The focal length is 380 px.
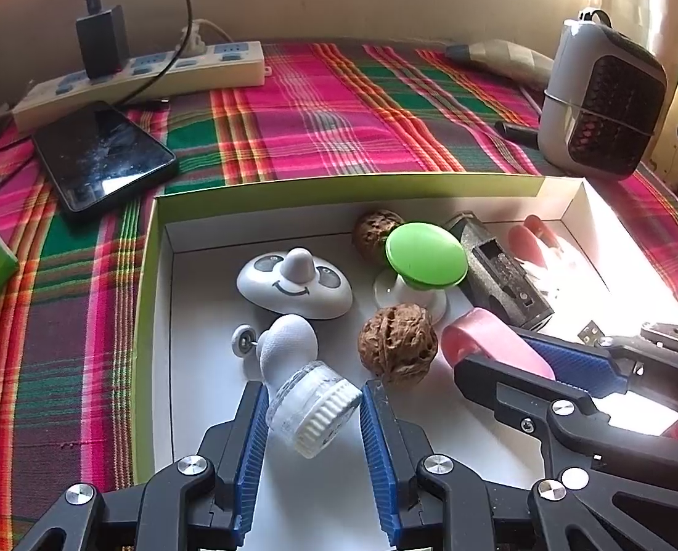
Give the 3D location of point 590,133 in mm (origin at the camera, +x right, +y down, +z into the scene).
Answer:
(202, -115, 240)

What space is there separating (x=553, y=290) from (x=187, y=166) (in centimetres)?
22.2

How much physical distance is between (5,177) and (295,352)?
0.281 m

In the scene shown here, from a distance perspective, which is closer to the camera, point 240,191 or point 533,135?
point 240,191

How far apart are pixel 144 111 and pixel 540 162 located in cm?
33.6

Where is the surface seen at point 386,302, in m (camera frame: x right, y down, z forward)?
(0.021, 0.012, 0.164)

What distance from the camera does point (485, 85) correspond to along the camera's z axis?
15.54 inches

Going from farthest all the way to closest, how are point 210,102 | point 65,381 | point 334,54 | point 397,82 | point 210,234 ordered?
point 334,54 → point 397,82 → point 210,102 → point 210,234 → point 65,381

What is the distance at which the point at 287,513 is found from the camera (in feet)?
0.347

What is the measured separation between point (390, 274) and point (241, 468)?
0.381ft

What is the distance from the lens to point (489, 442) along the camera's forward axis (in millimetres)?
128

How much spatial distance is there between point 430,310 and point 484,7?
0.541 m

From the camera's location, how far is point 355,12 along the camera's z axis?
42.2 centimetres

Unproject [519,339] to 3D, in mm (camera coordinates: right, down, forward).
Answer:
(69, 23, 131)

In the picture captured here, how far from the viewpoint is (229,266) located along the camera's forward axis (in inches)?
6.63

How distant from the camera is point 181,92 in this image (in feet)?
0.955

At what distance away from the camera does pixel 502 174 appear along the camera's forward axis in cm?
18.4

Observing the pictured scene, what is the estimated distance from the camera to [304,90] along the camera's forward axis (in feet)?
1.019

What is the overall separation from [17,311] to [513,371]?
220 mm

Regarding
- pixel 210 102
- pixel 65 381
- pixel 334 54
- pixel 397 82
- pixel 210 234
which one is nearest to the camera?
pixel 65 381

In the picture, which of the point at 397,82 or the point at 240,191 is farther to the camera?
the point at 397,82

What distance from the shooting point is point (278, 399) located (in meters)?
0.107

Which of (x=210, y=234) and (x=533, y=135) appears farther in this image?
(x=533, y=135)
